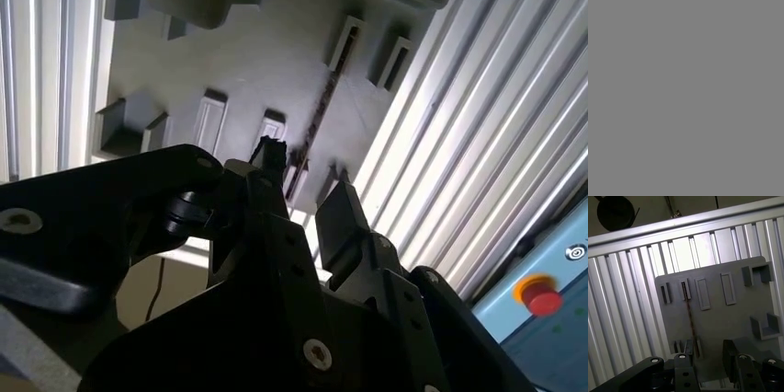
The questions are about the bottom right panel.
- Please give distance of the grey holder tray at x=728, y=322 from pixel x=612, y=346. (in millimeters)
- Just about 226 millimeters.
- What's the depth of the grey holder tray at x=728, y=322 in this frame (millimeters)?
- Depth: 296 millimeters.
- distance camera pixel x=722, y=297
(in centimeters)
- Pixel x=722, y=297 sits about 29.2 centimeters away.
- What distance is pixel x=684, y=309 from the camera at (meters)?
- I'd say 0.297 meters.
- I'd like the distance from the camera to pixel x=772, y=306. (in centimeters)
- I'd say 29.2 centimeters.
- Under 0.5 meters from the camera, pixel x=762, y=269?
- yes
